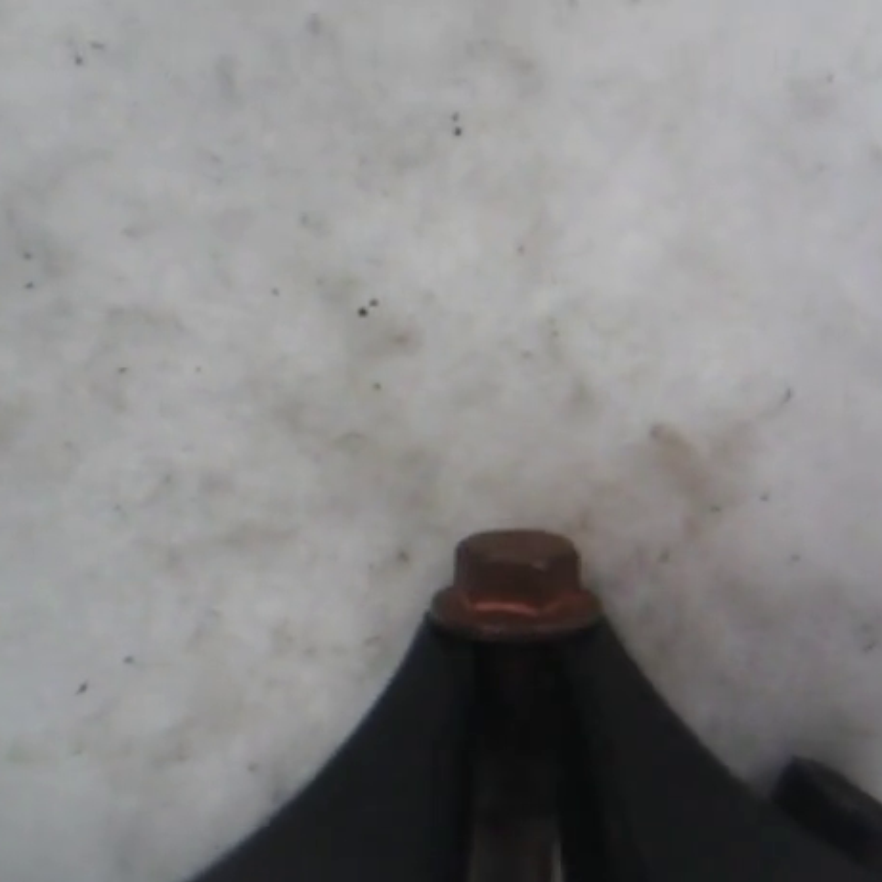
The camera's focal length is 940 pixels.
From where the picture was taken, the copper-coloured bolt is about 11 cm away.
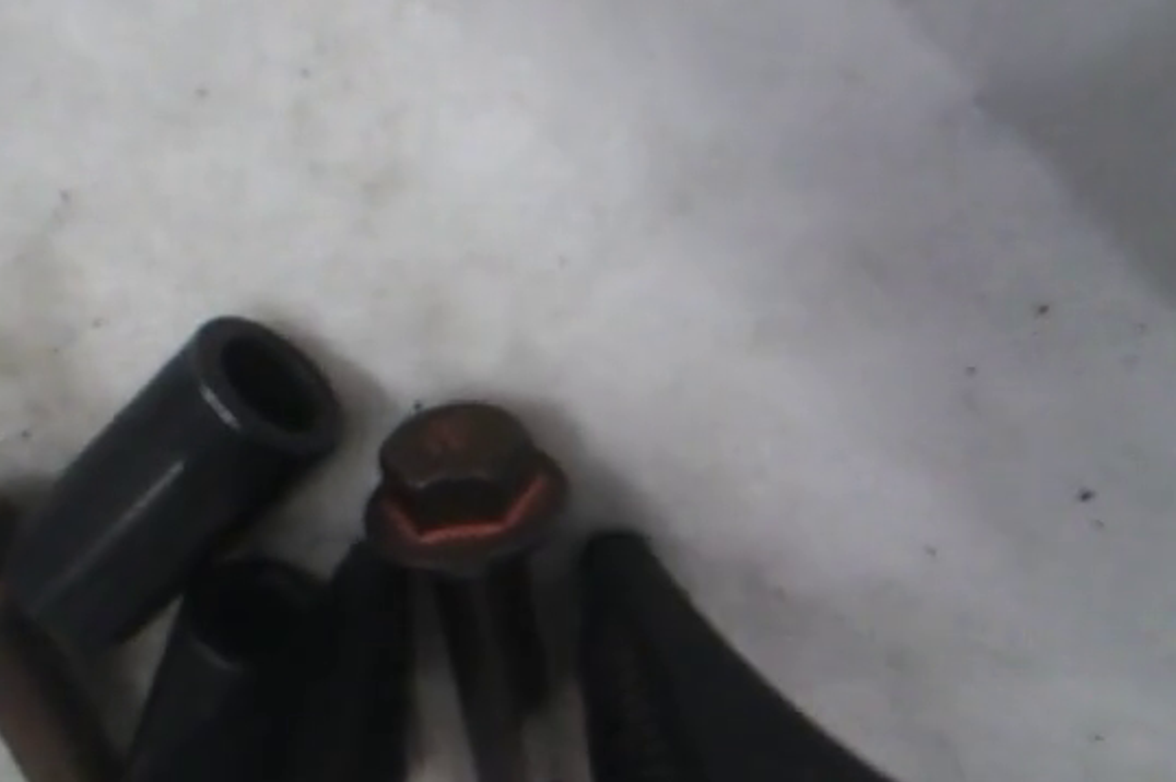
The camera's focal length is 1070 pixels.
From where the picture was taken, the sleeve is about 10 cm away.
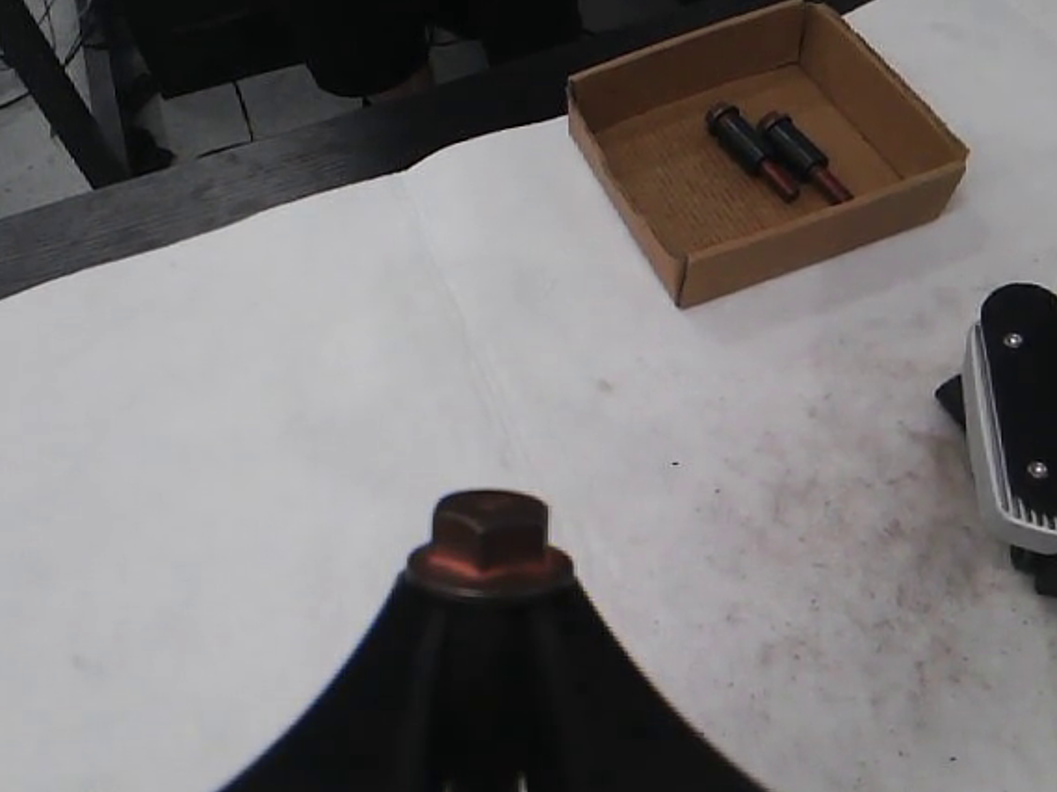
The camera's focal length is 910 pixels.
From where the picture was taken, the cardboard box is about 46 cm away.
